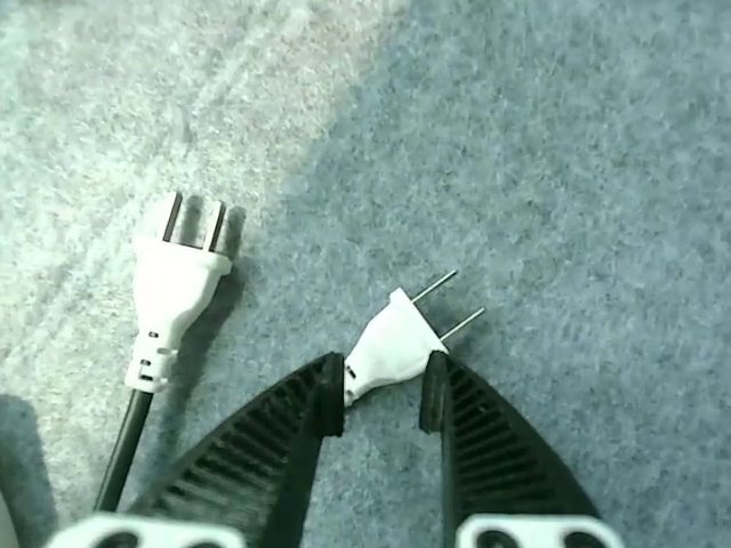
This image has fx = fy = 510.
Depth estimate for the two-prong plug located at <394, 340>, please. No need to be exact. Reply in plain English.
Approximately 6 in.
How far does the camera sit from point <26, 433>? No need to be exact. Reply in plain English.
Approximately 6 in.
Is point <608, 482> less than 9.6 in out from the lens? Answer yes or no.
Yes
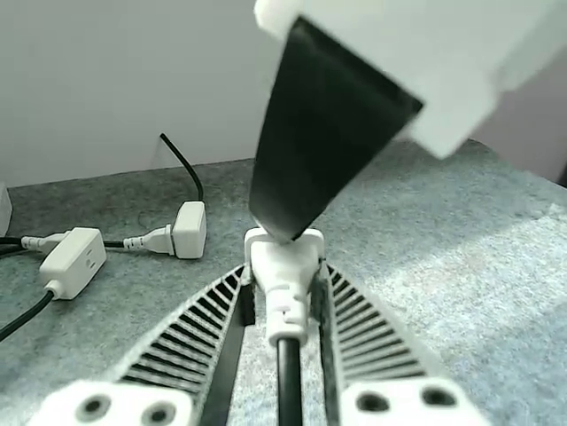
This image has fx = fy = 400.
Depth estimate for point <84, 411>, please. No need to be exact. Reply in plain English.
Approximately 3 in.
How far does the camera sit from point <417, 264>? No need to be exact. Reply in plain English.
Approximately 14 in.
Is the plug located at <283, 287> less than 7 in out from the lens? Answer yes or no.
Yes
